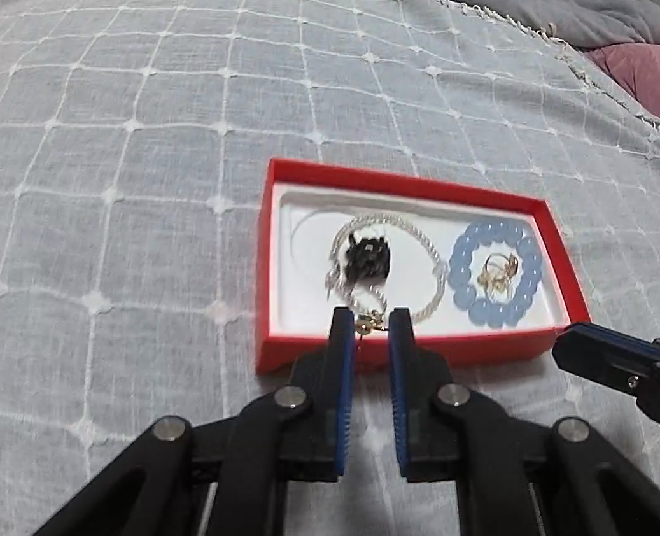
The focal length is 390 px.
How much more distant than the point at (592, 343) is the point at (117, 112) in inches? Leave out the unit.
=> 4.8
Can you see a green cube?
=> No
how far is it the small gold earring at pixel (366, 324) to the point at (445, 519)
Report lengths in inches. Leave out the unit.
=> 4.6
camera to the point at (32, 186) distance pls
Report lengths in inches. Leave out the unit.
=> 8.0
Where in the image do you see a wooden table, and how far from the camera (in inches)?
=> No wooden table in this image
